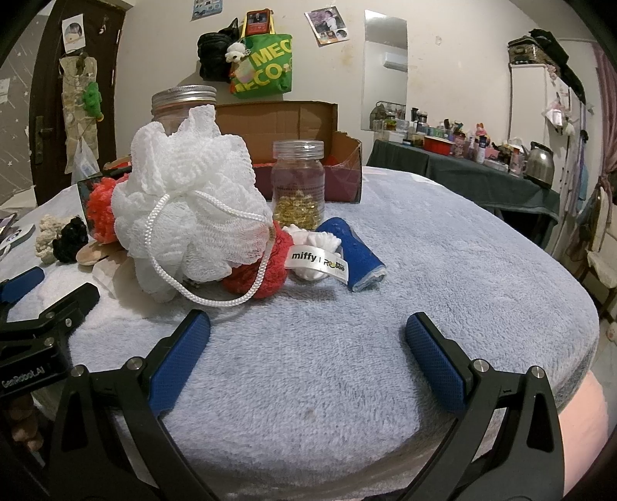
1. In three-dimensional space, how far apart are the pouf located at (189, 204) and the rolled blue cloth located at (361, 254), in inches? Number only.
3.9
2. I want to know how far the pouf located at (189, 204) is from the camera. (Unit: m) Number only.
0.091
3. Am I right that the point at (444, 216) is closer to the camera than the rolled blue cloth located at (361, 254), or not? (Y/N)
N
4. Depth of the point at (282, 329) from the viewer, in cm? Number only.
10.7
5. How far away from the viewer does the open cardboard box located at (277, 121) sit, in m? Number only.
0.448
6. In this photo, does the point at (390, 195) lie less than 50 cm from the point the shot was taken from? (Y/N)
Y
